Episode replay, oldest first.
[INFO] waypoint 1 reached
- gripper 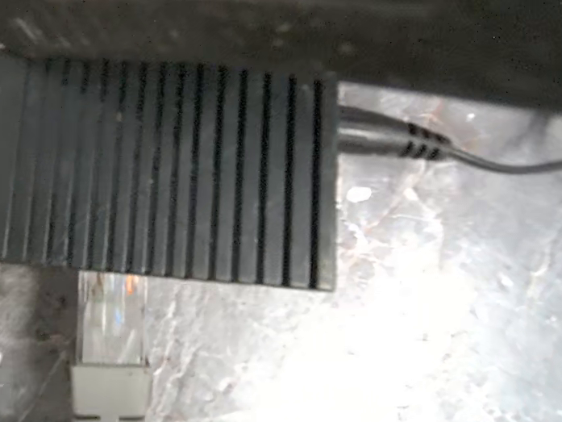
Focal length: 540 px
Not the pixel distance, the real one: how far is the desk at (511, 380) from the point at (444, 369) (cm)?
1.4 centimetres.

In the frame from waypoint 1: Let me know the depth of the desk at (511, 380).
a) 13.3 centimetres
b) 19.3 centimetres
a

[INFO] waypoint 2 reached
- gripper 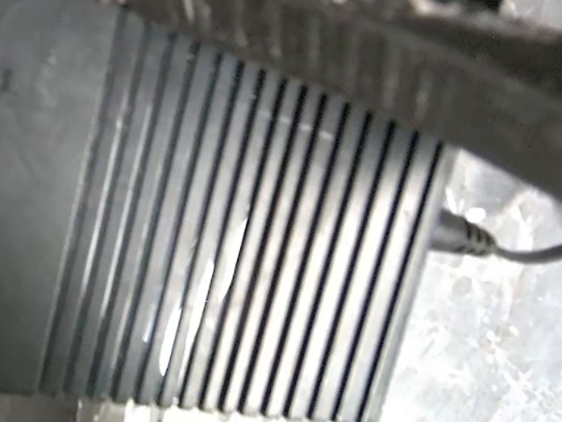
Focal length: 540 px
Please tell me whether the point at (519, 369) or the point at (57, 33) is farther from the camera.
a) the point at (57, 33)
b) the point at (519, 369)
b

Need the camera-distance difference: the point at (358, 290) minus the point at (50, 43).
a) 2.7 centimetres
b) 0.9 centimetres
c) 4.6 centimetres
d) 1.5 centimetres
a

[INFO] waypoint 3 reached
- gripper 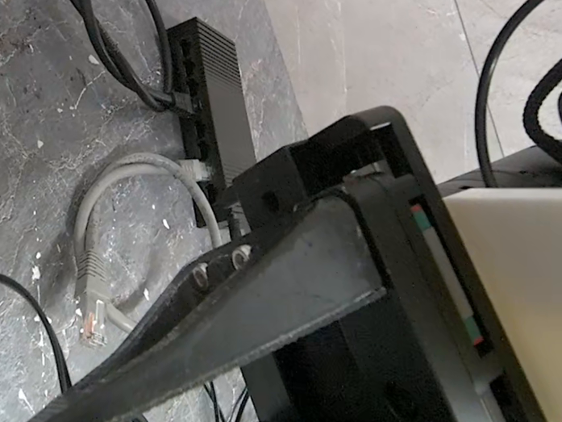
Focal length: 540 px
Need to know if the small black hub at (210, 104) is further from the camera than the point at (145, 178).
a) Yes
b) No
a

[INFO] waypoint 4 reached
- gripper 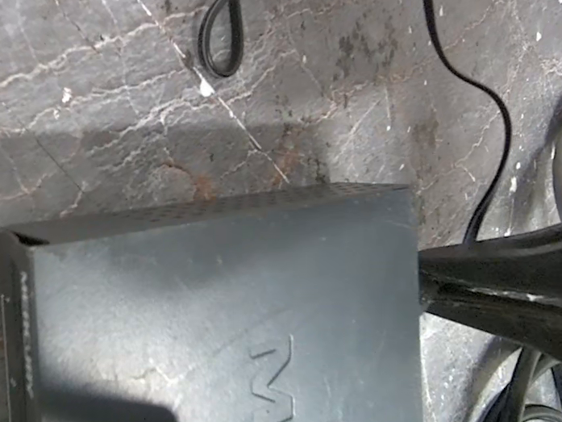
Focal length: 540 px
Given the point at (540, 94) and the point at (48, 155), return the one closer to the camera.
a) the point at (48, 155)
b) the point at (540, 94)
a

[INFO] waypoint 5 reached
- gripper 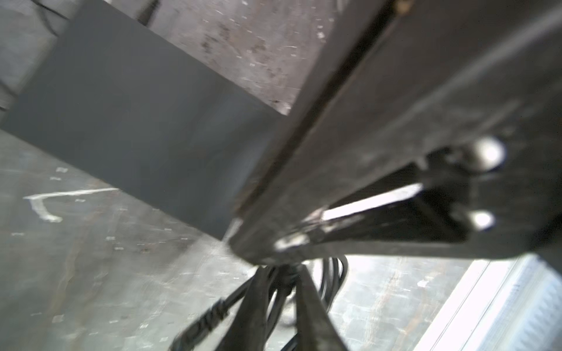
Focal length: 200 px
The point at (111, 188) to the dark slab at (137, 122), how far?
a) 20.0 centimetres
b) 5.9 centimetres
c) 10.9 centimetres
b

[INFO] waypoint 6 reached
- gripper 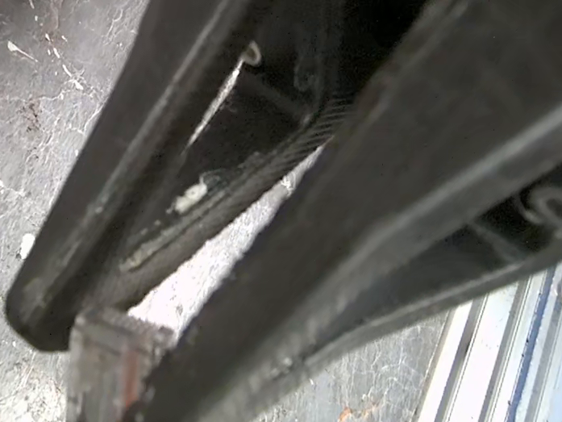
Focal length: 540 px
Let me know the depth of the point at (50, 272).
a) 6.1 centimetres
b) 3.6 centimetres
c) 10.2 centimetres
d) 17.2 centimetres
a

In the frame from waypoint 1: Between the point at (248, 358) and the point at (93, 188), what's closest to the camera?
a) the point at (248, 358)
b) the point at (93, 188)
b

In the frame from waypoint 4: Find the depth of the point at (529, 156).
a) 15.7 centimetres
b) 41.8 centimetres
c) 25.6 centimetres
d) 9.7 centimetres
c

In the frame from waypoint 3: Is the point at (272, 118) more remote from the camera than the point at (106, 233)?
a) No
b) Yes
b

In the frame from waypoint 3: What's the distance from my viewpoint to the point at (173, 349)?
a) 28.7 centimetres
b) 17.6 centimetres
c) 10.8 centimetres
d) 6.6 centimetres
c

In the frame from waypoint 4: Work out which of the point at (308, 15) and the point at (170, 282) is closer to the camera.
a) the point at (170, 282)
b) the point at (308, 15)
a

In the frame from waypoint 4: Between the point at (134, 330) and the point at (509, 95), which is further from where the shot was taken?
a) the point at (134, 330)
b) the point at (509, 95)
b

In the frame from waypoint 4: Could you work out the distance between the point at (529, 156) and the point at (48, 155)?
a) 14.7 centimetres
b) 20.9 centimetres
b

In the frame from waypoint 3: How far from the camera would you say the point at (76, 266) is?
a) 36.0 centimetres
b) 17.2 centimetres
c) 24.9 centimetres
c

